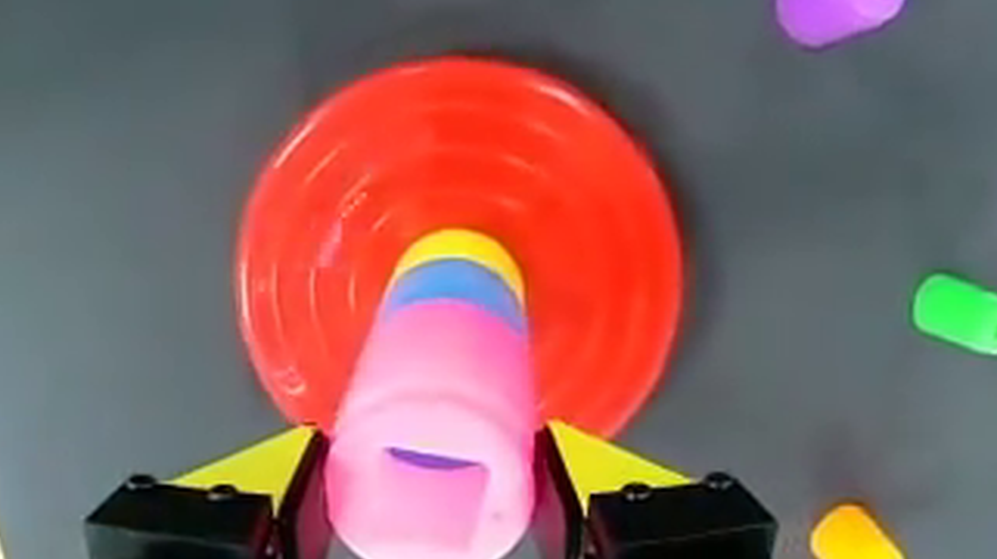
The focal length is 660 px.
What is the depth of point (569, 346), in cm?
23.3
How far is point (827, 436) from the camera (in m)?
0.254
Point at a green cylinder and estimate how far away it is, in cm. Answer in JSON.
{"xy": [958, 312], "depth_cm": 22.2}
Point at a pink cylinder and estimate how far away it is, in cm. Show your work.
Pixel: (439, 417)
Edges: (334, 435), (533, 443)
Size in pixels = √((533 − 334)² + (443 − 435)²) = 199 px
Physical size ≈ 3.7 cm
Distance from the camera = focal length × physical size / size in pixels = 660 × 3.7 / 199 = 12.3 cm
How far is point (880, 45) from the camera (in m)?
0.237
